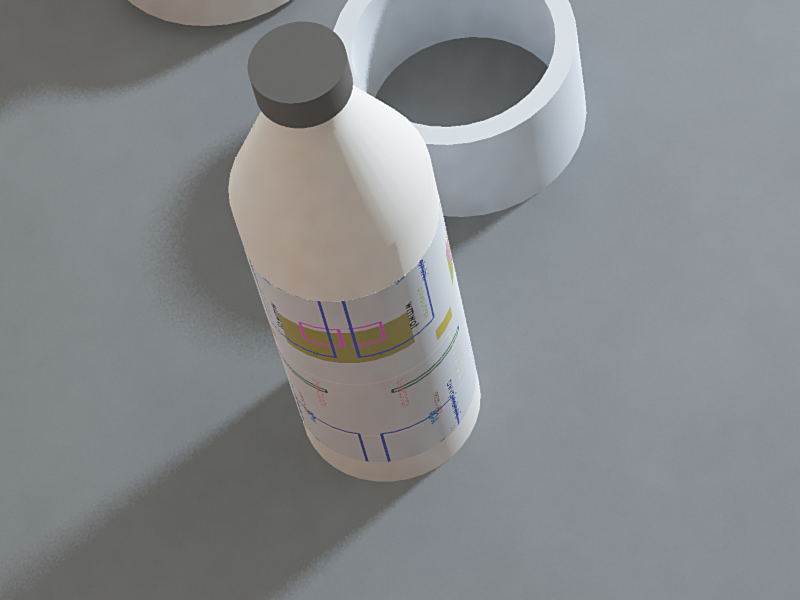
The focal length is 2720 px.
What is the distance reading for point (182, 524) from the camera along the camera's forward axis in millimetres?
970

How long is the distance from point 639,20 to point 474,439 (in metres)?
0.192

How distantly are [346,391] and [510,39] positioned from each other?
0.206 m

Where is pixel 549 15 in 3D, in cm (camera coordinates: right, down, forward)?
(5.6, -10.6, 101.2)

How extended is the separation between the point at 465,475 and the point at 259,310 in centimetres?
10.6

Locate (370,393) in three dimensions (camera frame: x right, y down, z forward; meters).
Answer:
(-0.010, 0.031, 0.914)

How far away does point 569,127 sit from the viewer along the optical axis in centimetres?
101.4

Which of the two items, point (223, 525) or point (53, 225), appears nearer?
point (223, 525)

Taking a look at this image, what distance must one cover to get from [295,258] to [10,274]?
0.222m

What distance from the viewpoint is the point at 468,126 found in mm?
985

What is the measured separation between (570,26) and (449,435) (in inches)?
6.34

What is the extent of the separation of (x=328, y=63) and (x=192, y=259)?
0.235m

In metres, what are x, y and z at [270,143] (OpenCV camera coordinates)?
(-0.039, -0.048, 0.828)

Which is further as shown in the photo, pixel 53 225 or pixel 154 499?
pixel 53 225

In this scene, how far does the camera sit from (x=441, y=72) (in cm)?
105.8

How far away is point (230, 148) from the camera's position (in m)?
1.053

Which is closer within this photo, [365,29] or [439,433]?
[439,433]

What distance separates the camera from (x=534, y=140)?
3.267 ft

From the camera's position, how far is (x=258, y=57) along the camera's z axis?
31.95 inches

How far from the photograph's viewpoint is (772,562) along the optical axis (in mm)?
932

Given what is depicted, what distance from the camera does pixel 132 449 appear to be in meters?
0.989
